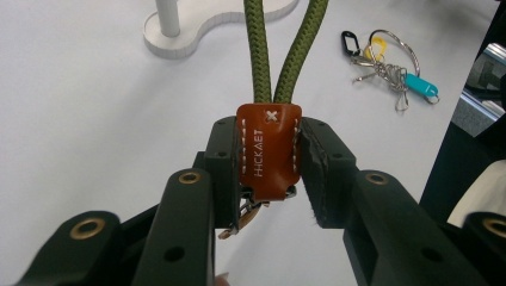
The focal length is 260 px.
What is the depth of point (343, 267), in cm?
24.0
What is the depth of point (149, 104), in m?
0.260
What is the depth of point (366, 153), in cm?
28.8
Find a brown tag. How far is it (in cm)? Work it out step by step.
Location: (267, 120)
Edge pixels: (269, 104), (269, 200)
Apparent span = 200 - 104 = 96 px
Real span ≈ 4.0 cm
Distance from the camera = focal length × real span / apparent span = 260 × 4.0 / 96 = 10.8 cm
